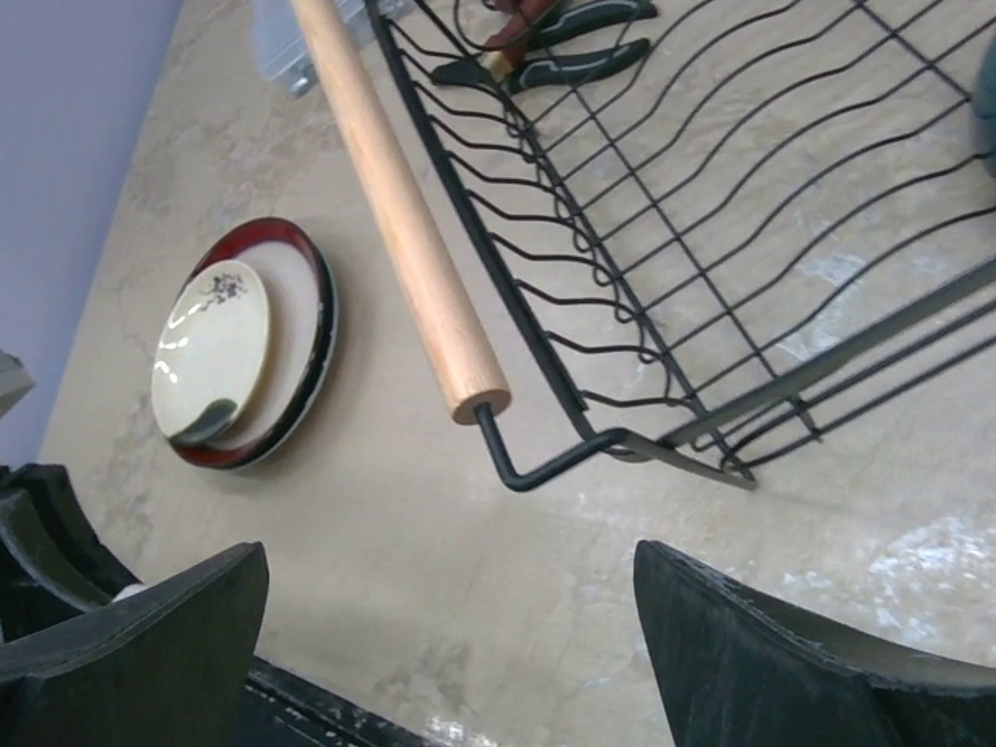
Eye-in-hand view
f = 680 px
Q: Right or left — which way should the gripper go to line up with the dish rack at (743, 224)?
A: right
Q: Would a 10cm forward shift leave the gripper's fingertips beyond the dish rack at (743, 224)?
A: No.
